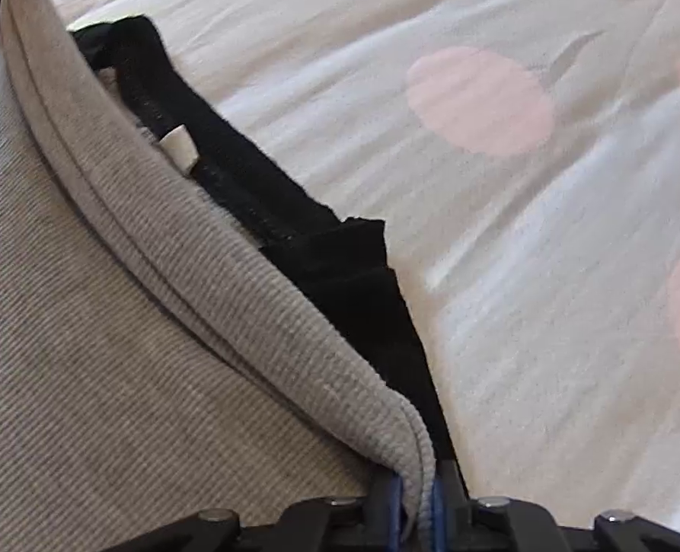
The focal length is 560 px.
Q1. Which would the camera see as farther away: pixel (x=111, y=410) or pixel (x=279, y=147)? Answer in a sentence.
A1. Between pixel (x=111, y=410) and pixel (x=279, y=147), the more distant from the lens is pixel (x=279, y=147).

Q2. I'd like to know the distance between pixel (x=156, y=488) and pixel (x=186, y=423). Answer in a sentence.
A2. Pixel (x=156, y=488) and pixel (x=186, y=423) sit about 21 millimetres from each other.

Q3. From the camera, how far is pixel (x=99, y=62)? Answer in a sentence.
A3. Looking through the camera, pixel (x=99, y=62) is about 220 millimetres away.

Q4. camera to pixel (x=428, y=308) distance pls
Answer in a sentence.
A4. The z-distance from the camera to pixel (x=428, y=308) is 188 millimetres.

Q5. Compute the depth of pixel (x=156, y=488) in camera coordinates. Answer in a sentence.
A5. The distance between the lens and pixel (x=156, y=488) is 145 millimetres.

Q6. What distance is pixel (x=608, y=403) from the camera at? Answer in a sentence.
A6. Along the camera's viewing axis, pixel (x=608, y=403) is 177 millimetres out.

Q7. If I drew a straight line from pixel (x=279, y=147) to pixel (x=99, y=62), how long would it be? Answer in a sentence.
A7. A straight line from pixel (x=279, y=147) to pixel (x=99, y=62) would be 94 millimetres long.

